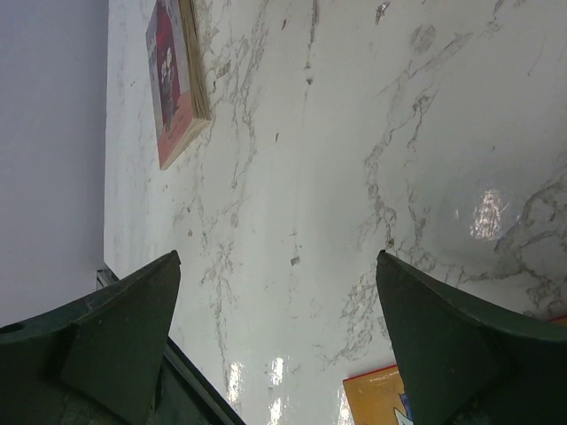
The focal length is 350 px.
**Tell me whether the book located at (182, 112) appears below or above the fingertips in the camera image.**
above

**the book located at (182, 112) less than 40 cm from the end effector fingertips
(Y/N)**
Y

